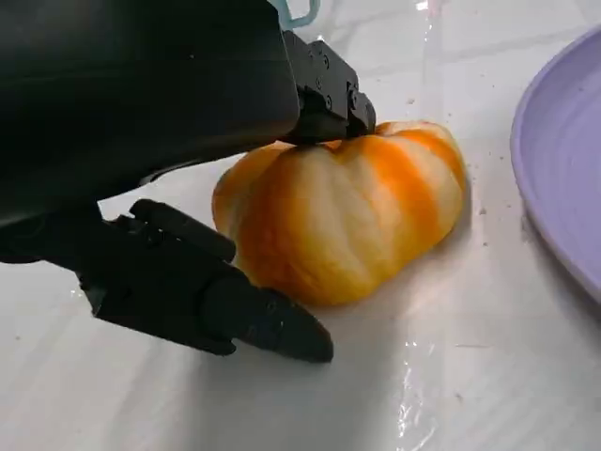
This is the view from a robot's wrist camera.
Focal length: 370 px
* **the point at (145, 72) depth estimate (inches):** 2.4
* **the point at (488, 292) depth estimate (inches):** 4.9
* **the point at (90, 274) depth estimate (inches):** 3.0
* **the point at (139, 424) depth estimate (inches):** 5.4
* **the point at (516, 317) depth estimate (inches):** 4.6
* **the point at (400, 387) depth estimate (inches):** 4.5
